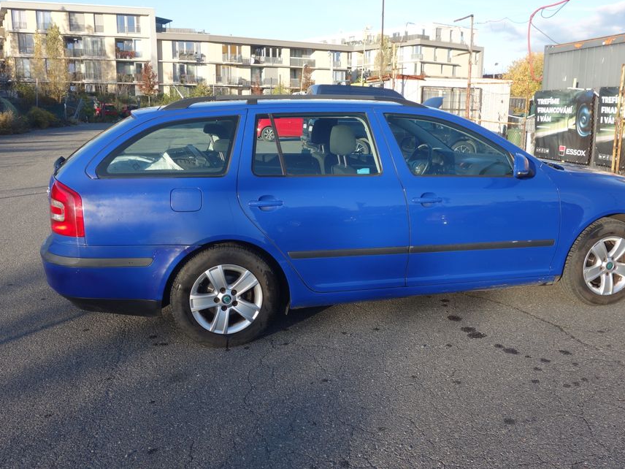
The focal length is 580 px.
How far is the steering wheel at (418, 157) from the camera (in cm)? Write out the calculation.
Edges: (421, 144), (421, 175)
True size ≈ 25.5 cm
Apparent size = 175 - 144 = 31 px
Depth = focal length * true size / apparent size = 580 * 25.5 / 31 = 477.1 cm
